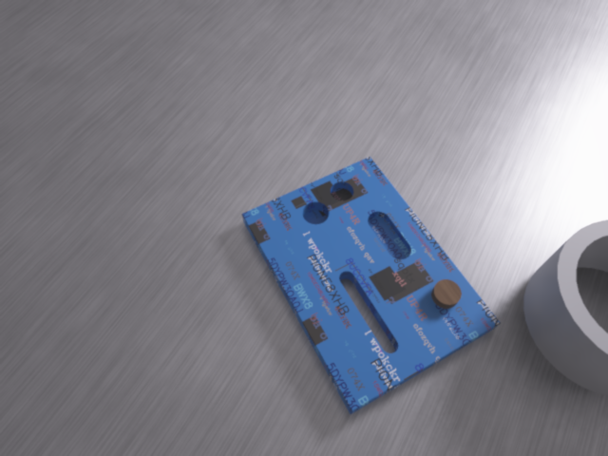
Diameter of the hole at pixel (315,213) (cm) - 1.9 cm
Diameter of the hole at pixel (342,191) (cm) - 1.7 cm
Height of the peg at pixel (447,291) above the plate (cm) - 0.7 cm
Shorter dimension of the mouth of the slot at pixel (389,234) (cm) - 1.6 cm
